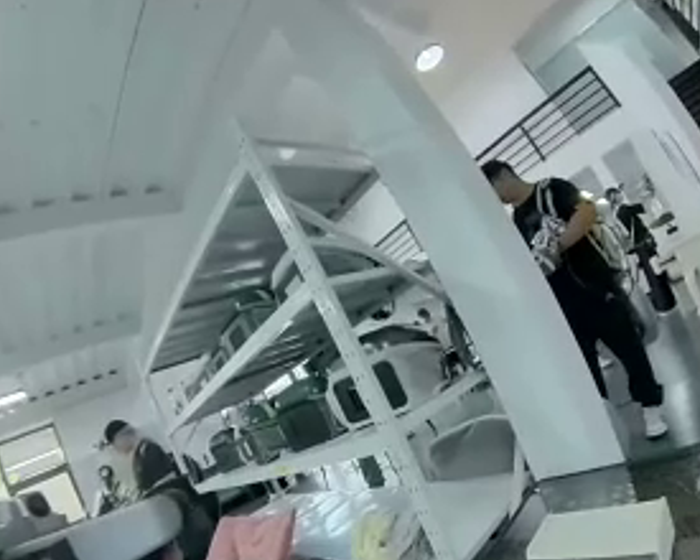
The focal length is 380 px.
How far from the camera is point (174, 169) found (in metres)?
2.260

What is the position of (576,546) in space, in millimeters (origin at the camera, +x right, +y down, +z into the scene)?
(423, 450, 532)

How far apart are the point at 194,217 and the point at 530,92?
5.656 m

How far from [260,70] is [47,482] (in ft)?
15.353

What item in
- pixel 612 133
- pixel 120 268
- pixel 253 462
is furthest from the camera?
pixel 612 133

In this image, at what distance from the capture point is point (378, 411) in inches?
33.71

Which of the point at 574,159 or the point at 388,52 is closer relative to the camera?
the point at 388,52

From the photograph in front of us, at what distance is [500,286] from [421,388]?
368mm

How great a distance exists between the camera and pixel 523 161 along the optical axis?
5919 mm

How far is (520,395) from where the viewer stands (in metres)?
1.063

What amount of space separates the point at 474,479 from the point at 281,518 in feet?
2.550

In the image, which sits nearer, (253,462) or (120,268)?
(253,462)

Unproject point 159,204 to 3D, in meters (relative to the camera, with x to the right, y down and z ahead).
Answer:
(-1.201, -0.517, 2.306)

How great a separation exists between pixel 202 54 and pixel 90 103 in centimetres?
57.4

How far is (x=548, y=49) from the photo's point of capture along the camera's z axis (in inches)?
219.70

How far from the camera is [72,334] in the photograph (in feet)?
10.174

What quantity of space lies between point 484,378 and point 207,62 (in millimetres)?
1882

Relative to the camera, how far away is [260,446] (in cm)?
141.8

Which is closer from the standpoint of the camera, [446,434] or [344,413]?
[344,413]

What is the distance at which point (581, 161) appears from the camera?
5.219m

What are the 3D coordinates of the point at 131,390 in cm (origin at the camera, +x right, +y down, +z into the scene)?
(-275.0, 131.0, 419.4)

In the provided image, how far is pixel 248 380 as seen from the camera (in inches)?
68.51

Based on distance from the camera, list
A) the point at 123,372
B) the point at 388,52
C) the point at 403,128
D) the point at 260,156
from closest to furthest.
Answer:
the point at 260,156, the point at 403,128, the point at 388,52, the point at 123,372
